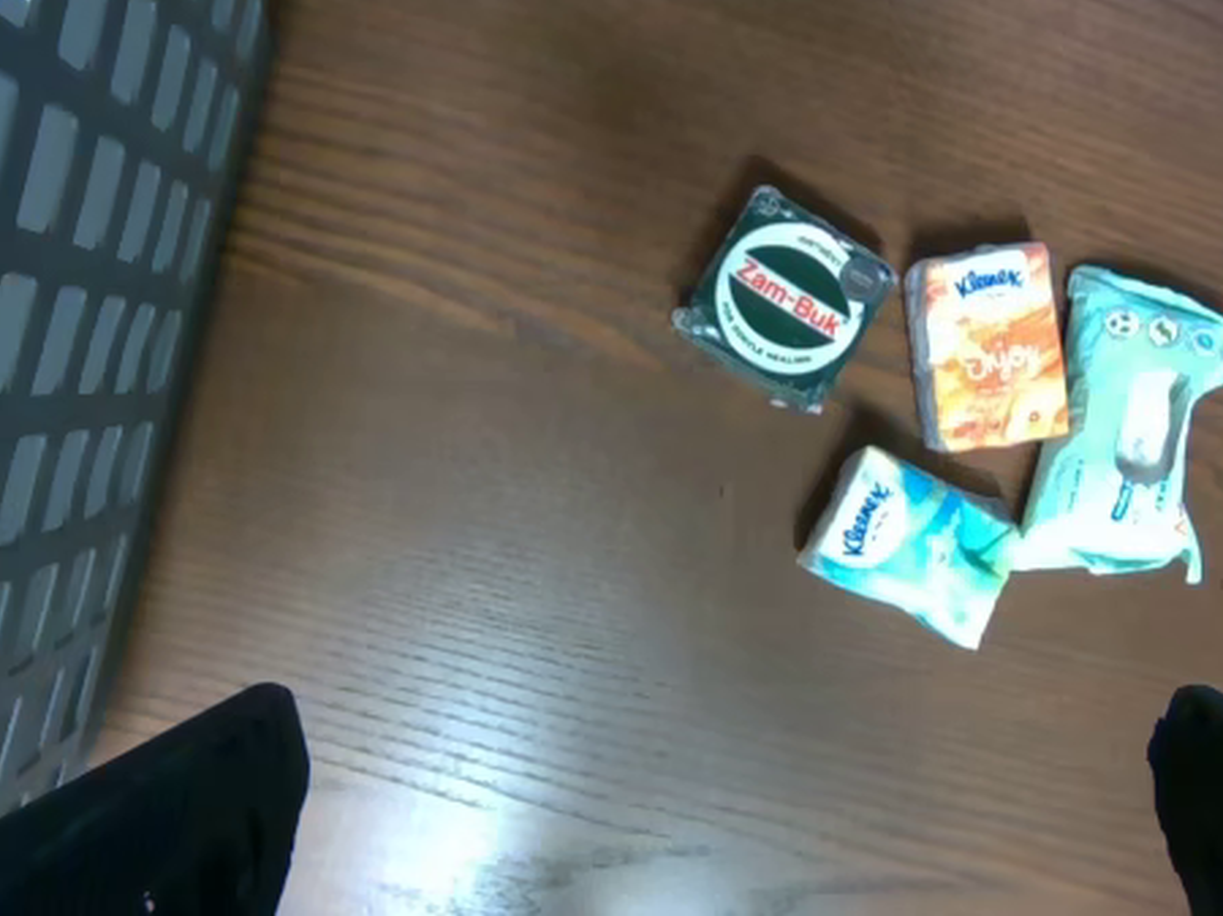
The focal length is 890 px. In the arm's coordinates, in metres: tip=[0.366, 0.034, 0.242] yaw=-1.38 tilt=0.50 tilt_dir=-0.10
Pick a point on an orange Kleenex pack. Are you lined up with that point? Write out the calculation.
Orange Kleenex pack: at (982, 313)
Spot straight below the gripper: (619, 525)
Error right in the picture ≈ 0.132 m
Error up in the picture ≈ 0.081 m
Picture right, in the arm's axes = (cos(yaw), sin(yaw)) = (cos(-1.38), sin(-1.38)) = (0.190, -0.982)
Picture up, in the arm's axes = (-sin(yaw), cos(yaw)) = (0.982, 0.190)
Move = error right × picture right + error up × picture up = 0.132 × (0.190, -0.982) + 0.081 × (0.982, 0.190) = (0.105, -0.114) m
Target = tip + move = (0.366, 0.034) + (0.105, -0.114) = (0.471, -0.080) m
Length of the move = √(0.105² + (-0.114)²) = 0.155 m
Lined up (within 0.02 m)? 0.155 ≥ 0.02, so no
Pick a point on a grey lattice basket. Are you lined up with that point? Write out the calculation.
Grey lattice basket: at (58, 55)
Spot straight below the gripper: (619, 525)
Error right in the picture ≈ -0.121 m
Error up in the picture ≈ 0.111 m
Picture right, in the arm's axes = (cos(yaw), sin(yaw)) = (cos(-1.38), sin(-1.38)) = (0.190, -0.982)
Picture up, in the arm's axes = (-sin(yaw), cos(yaw)) = (0.982, 0.190)
Move = error right × picture right + error up × picture up = -0.121 × (0.190, -0.982) + 0.111 × (0.982, 0.190) = (0.086, 0.140) m
Target = tip + move = (0.366, 0.034) + (0.086, 0.140) = (0.452, 0.174) m
Length of the move = √(0.086² + 0.140²) = 0.164 m
Lined up (within 0.02 m)? 0.164 ≥ 0.02, so no
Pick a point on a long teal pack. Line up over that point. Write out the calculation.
Long teal pack: at (1159, 349)
Spot straight below the gripper: (619, 525)
Error right in the picture ≈ 0.203 m
Error up in the picture ≈ 0.069 m
Picture right, in the arm's axes = (cos(yaw), sin(yaw)) = (cos(-1.38), sin(-1.38)) = (0.190, -0.982)
Picture up, in the arm's axes = (-sin(yaw), cos(yaw)) = (0.982, 0.190)
Move = error right × picture right + error up × picture up = 0.203 × (0.190, -0.982) + 0.069 × (0.982, 0.190) = (0.106, -0.186) m
Target = tip + move = (0.366, 0.034) + (0.106, -0.186) = (0.472, -0.152) m
Length of the move = √(0.106² + (-0.186)²) = 0.214 m
Lined up before the move (within 0.02 m)? 0.214 ≥ 0.02, so no
